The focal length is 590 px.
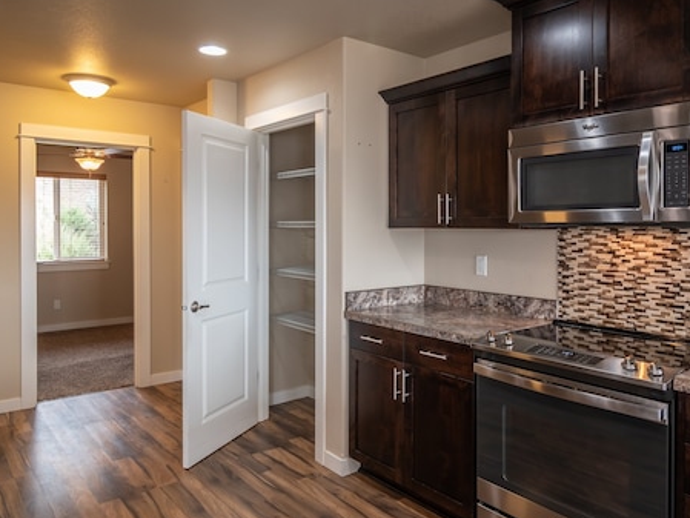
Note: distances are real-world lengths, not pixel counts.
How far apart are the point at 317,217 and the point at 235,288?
0.78 meters

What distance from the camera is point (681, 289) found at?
2.50 metres

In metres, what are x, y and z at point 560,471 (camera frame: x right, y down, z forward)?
(0.82, 0.81, 2.24)

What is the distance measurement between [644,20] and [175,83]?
133 inches

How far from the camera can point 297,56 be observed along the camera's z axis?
147 inches

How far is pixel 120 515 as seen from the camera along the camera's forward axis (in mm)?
2899

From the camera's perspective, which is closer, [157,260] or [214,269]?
[214,269]

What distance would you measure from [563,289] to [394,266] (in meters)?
1.04

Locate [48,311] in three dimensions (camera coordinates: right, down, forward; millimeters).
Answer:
(-3916, 691, 7815)

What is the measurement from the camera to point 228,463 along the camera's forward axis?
3529 mm

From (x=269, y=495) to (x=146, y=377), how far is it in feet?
8.24

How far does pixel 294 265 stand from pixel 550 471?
114 inches

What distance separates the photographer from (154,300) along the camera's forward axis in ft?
17.3

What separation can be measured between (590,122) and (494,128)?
635 millimetres

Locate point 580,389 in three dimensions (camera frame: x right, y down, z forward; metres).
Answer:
(0.86, 0.48, 2.15)

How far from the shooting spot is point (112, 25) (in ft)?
10.5

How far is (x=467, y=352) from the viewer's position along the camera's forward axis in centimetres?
263

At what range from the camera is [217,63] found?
3944 mm

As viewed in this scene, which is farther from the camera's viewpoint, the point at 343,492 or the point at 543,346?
the point at 343,492

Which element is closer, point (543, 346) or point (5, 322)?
point (543, 346)

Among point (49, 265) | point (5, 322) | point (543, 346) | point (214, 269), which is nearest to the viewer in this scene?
point (543, 346)

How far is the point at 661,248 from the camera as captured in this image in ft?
8.39

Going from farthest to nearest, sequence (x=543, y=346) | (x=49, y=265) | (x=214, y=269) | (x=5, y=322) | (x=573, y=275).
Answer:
(x=49, y=265) > (x=5, y=322) > (x=214, y=269) > (x=573, y=275) > (x=543, y=346)
